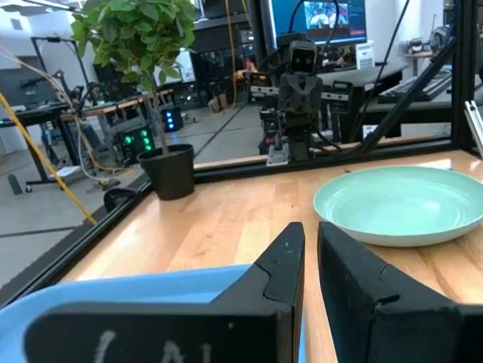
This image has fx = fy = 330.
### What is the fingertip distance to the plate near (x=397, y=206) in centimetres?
44.0 cm

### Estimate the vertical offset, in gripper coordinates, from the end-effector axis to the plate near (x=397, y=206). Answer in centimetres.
down 15.0 cm

